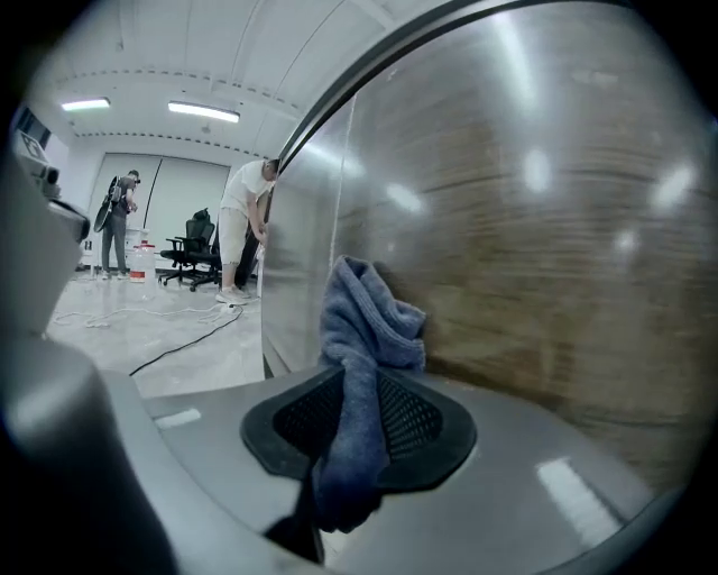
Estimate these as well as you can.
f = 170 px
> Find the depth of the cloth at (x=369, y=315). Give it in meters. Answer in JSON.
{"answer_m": 0.105}
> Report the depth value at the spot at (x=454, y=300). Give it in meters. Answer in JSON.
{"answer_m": 0.077}
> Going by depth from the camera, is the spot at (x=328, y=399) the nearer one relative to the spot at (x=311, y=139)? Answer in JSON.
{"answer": true}
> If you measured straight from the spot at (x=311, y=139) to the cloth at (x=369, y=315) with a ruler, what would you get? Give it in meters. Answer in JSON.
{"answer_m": 0.346}
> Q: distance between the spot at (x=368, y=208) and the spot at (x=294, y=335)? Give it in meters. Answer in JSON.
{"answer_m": 0.209}
